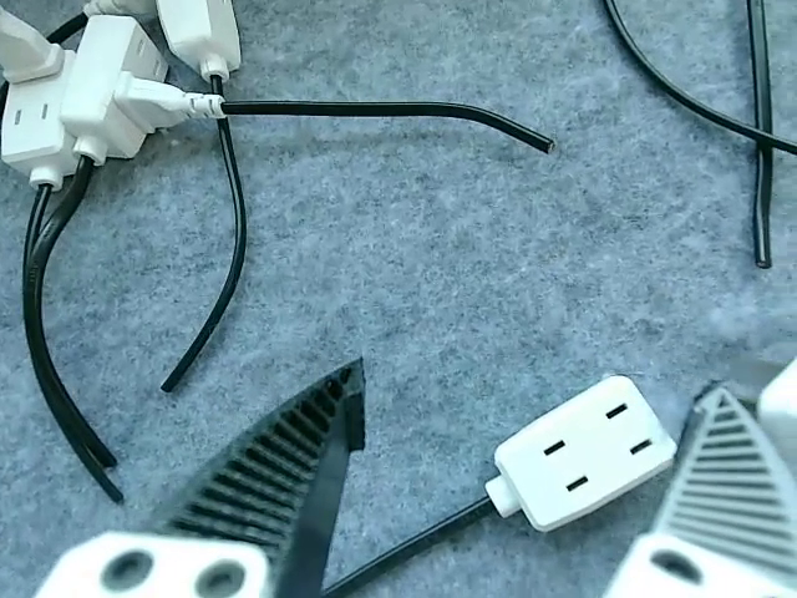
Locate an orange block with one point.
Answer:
Not found
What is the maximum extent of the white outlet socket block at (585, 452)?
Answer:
2.2 inches
